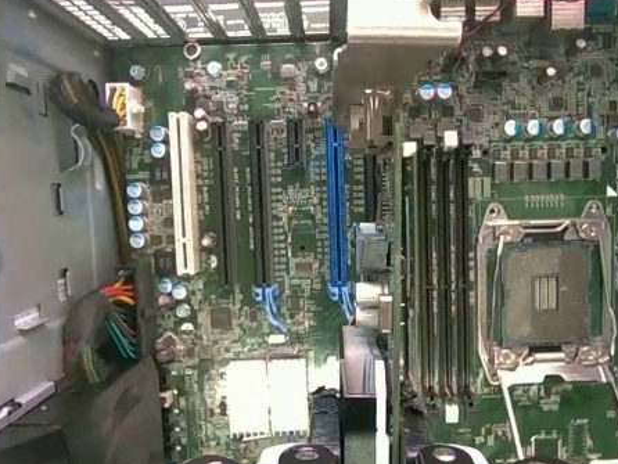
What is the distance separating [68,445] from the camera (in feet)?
0.648

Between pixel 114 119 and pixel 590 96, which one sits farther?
pixel 590 96

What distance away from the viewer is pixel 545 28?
11.05 inches

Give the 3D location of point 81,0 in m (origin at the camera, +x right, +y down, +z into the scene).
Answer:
(-0.094, -0.096, 0.231)

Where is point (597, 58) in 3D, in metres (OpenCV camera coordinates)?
(0.158, -0.095, 0.291)

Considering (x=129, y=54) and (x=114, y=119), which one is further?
(x=129, y=54)

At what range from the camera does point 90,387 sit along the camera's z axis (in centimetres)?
23.5

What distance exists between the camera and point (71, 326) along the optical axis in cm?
24.4

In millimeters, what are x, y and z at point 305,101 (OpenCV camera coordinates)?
(-2, -71, 299)

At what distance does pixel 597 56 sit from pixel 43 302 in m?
0.303

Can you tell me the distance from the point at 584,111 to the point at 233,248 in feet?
0.680

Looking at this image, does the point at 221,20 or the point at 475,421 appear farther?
the point at 475,421

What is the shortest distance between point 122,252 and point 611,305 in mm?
275

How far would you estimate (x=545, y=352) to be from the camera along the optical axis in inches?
11.69

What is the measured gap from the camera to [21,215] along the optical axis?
0.718ft

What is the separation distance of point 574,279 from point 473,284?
5.7cm

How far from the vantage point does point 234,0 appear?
0.790 ft

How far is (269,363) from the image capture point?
30.5 cm

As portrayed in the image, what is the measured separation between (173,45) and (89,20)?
0.052 metres

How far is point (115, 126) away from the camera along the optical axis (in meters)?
0.263

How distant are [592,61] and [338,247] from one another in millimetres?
172
